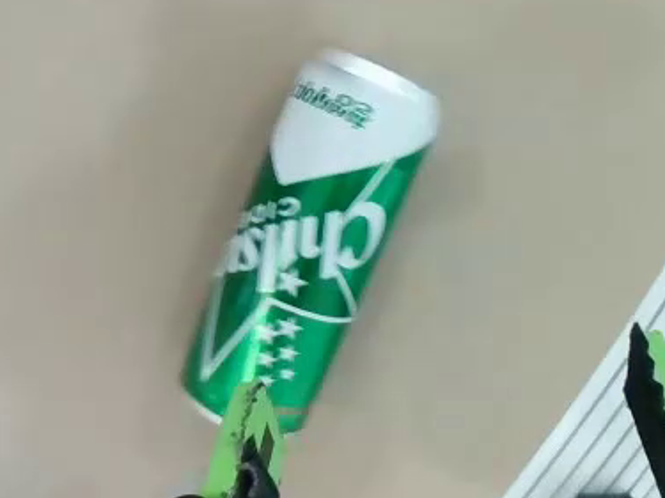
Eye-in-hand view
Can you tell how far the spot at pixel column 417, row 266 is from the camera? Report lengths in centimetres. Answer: about 27.4 centimetres
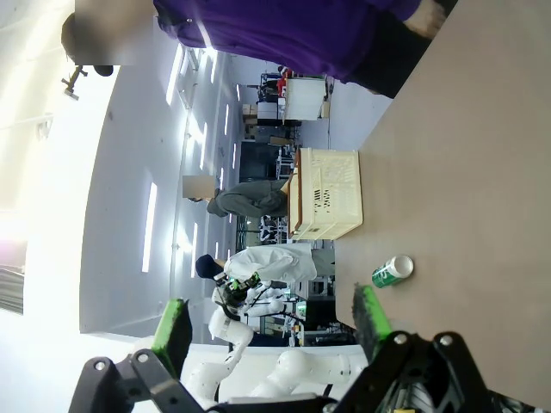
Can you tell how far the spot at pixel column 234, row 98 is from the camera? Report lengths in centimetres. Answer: about 505.0 centimetres
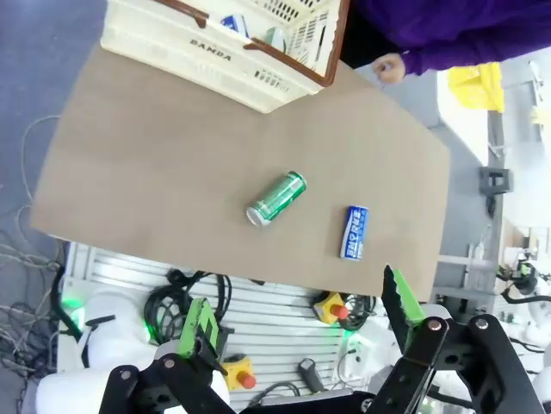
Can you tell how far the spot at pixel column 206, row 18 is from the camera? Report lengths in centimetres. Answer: about 36.2 centimetres
